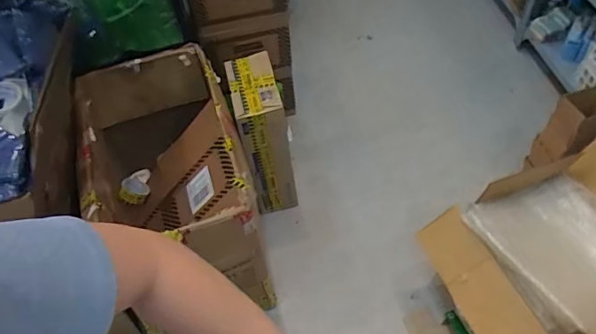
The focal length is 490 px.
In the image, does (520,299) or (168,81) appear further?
(168,81)

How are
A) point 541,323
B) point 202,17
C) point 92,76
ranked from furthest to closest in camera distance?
point 202,17
point 92,76
point 541,323

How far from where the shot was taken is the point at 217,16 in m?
1.624

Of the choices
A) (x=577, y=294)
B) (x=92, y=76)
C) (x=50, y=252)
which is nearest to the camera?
(x=50, y=252)

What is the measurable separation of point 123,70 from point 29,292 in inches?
49.41

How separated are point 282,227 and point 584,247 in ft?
2.986

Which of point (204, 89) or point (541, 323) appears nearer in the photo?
point (541, 323)

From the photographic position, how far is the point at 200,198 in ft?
4.485

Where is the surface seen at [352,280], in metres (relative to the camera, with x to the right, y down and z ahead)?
(0.168, 0.355, 1.532)

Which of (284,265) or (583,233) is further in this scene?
(284,265)

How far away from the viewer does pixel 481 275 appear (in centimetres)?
123.2

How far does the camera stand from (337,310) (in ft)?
4.959

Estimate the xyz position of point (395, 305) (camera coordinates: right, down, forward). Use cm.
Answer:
(29.4, 41.9, 148.4)

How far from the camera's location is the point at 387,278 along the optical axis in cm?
150.7

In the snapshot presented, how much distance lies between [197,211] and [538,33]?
157.9 centimetres

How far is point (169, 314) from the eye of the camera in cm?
42.5

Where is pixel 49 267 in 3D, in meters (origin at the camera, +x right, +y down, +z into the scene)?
(-0.158, 0.064, 0.310)

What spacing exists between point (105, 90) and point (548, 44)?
5.416 feet

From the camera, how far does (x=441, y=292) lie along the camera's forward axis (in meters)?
1.453

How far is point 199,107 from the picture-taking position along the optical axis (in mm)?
1542

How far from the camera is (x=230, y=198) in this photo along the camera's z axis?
50.78 inches

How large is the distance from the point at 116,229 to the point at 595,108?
1.343 m

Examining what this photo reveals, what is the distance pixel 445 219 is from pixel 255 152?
59.1 cm
